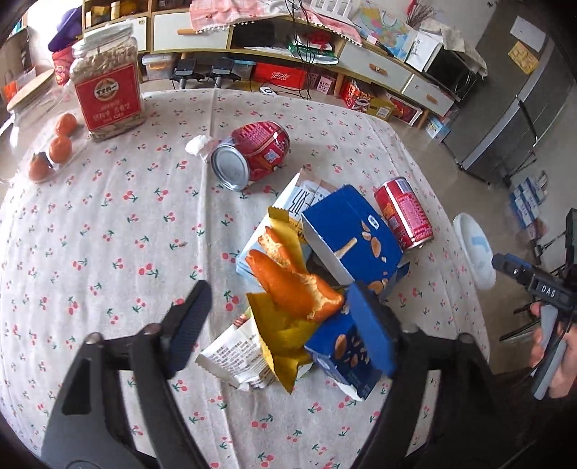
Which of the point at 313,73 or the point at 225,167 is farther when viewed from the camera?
the point at 313,73

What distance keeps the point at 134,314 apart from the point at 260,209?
0.159 metres

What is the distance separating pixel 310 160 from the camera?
28.5cm

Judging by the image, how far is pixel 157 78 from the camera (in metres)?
0.829

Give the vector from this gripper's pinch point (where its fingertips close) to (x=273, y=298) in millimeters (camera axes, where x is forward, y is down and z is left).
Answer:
(3, 9, 3)

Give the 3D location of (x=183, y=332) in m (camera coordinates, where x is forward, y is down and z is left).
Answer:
(0.072, 0.040, 0.036)

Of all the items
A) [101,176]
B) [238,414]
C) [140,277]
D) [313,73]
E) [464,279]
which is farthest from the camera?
[313,73]

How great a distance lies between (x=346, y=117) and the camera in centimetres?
37.2

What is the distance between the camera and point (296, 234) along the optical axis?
0.514 feet

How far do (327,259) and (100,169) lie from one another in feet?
0.888

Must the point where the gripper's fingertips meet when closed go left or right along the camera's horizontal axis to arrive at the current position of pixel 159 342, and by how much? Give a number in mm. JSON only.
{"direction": "left", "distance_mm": 41}

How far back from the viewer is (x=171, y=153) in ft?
0.755

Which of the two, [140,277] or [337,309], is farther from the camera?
[140,277]

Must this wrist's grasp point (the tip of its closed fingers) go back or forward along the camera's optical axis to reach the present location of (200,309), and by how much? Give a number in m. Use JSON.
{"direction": "back", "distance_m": 0.041}

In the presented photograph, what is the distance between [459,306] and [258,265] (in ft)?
1.007

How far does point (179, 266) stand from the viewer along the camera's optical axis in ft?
0.572

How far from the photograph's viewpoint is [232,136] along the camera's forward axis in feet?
0.705

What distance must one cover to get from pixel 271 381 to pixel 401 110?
1623 mm

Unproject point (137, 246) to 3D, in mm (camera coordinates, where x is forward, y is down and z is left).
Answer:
(171, 18, 128)

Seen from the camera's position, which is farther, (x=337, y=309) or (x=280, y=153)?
(x=280, y=153)

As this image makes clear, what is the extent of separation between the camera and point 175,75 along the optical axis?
0.745 meters

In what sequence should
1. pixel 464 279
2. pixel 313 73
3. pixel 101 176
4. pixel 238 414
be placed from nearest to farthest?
pixel 238 414 < pixel 101 176 < pixel 464 279 < pixel 313 73

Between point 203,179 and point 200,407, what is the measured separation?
21.6 centimetres

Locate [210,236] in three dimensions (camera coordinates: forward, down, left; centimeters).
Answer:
(19.4, 0.8, 6.2)

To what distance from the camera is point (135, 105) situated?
8.38 inches

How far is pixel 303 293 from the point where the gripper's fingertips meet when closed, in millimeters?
17

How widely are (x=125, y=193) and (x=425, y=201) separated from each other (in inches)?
17.03
